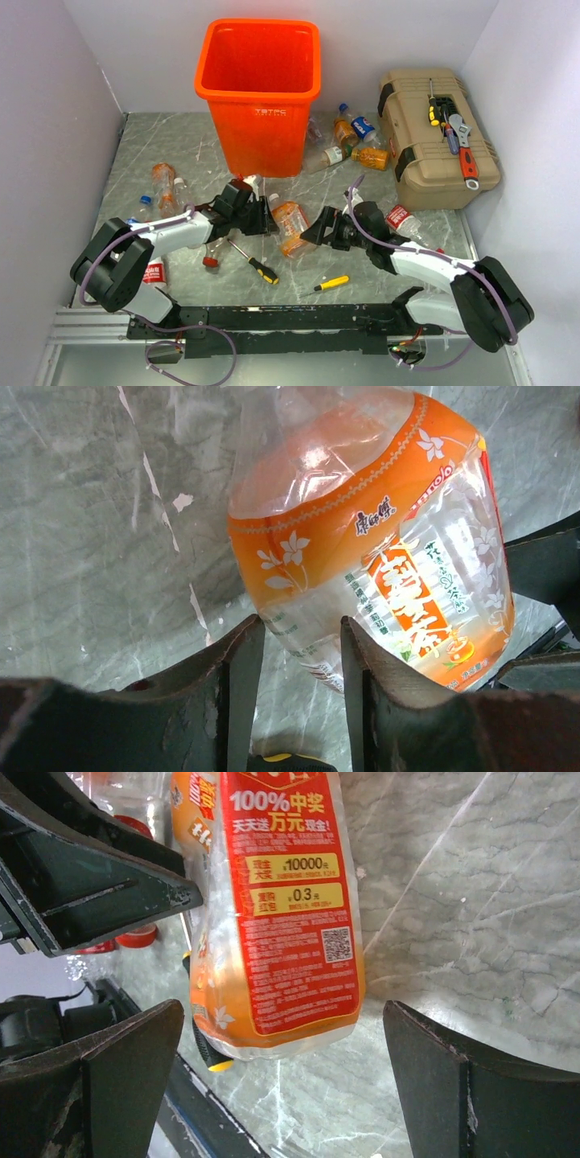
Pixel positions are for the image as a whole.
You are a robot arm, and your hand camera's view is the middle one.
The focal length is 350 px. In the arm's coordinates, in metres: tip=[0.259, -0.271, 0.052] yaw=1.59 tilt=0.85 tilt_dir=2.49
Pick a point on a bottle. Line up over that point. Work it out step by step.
Bottle: at (363, 531)
Where the gripper would land: (301, 621)
Offset right in the image ≈ 0.008 m
Offset up in the image ≈ 0.041 m
Image right, in the arm's axes = (cos(yaw), sin(yaw)) = (cos(1.59), sin(1.59)) = (-0.019, 1.000)
Image up, in the arm's axes = (-sin(yaw), cos(yaw)) = (-1.000, -0.019)
Move = offset right · image right + offset up · image up = 0.008 · (-0.019, 1.000) + 0.041 · (-1.000, -0.019) = (-0.041, 0.007) m
Target = tip + move = (0.259, -0.271) + (-0.041, 0.007) = (0.218, -0.264) m
Distance to move = √((-0.041)² + 0.007²) = 0.042 m
Already lined up (within 0.02 m)? 0.042 ≥ 0.02, so no
